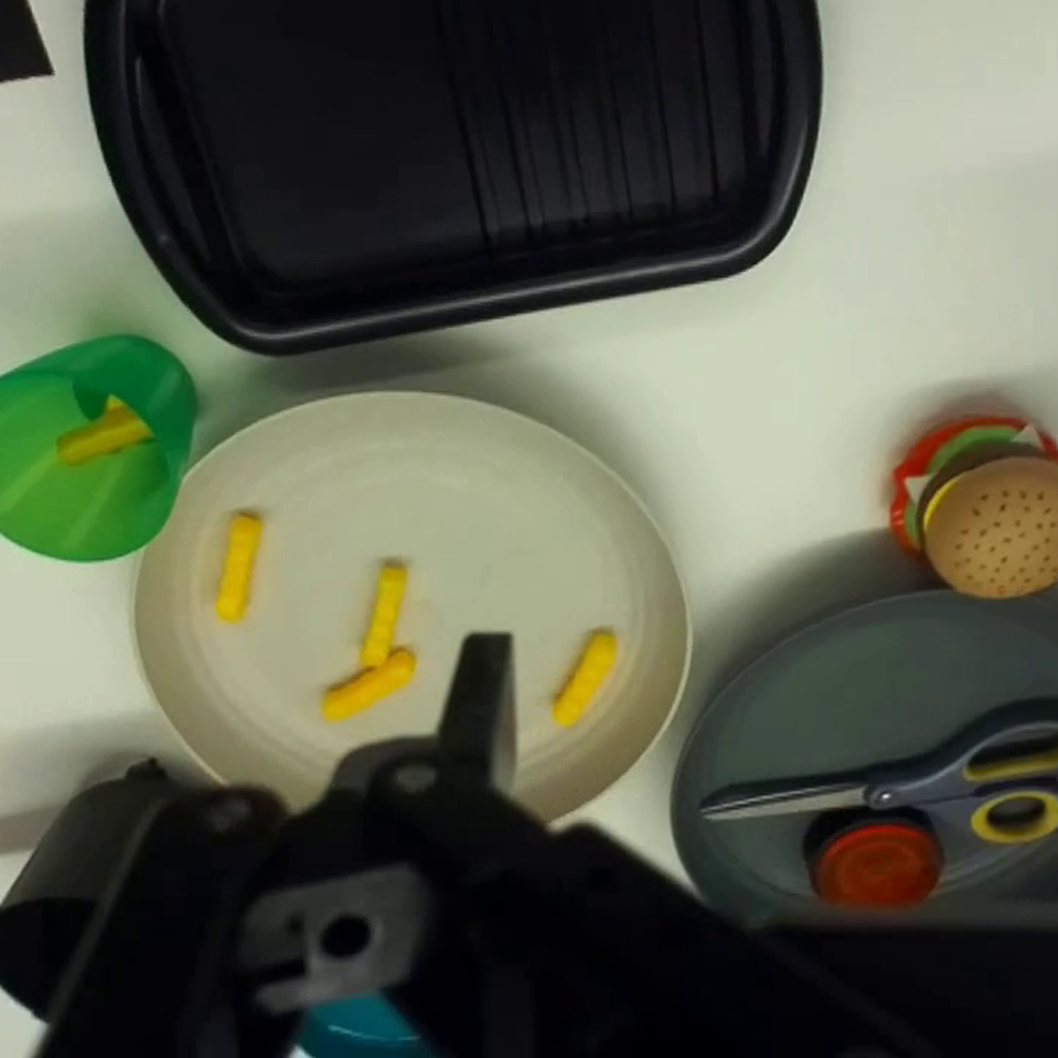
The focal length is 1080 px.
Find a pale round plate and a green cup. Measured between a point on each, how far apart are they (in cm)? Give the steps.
Pale round plate: pixel (425, 463), depth ≈ 47.2 cm
Green cup: pixel (74, 506), depth ≈ 42.8 cm
Offset across the image ≈ 13.4 cm
Depth offset = 47.2 − 42.8 = 4.4 cm
Total distance = √(offset across the image² + depth offset²) = √(13.4² + 4.4²) = 14.1 cm
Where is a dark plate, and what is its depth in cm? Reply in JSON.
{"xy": [792, 706], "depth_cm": 54.5}
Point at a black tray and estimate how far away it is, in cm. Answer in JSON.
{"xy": [469, 147], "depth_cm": 41.2}
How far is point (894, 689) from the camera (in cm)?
54.2
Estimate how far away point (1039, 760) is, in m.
0.551
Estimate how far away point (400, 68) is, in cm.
39.7
